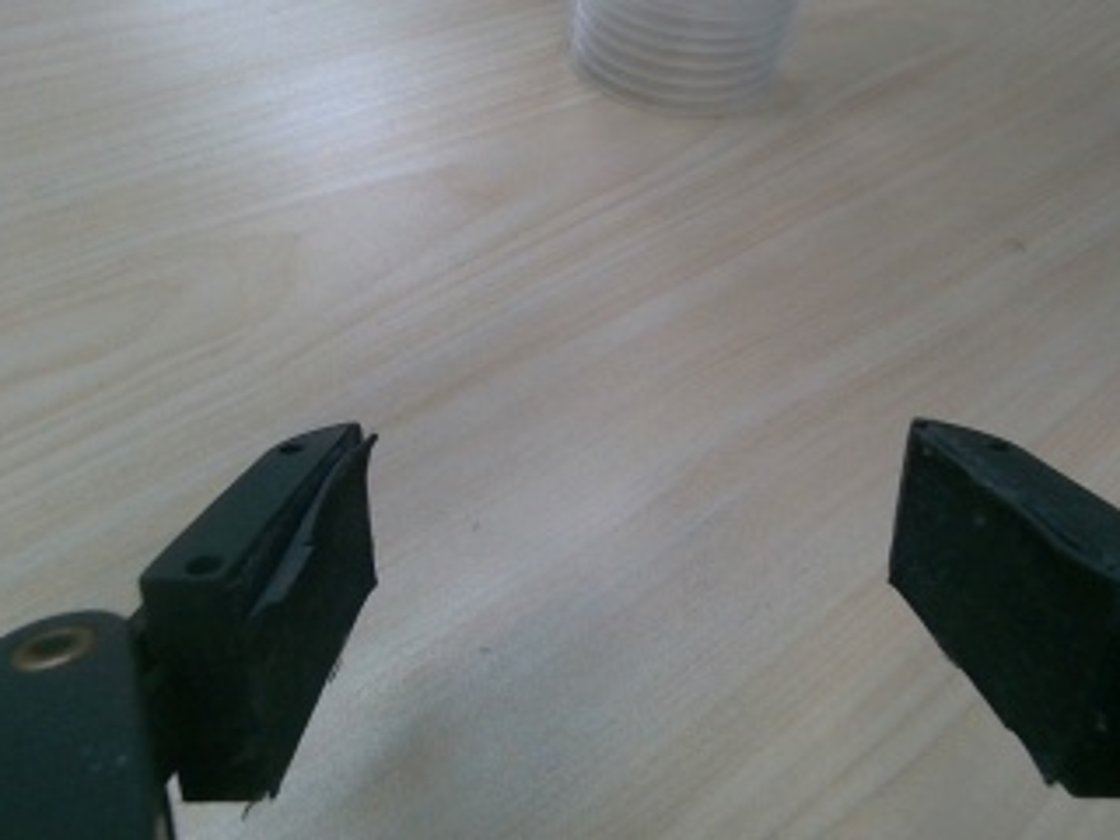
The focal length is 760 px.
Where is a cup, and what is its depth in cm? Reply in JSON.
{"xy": [680, 54], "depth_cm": 22.1}
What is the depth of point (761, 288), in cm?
19.7
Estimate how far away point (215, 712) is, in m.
0.068
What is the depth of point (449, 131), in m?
0.220
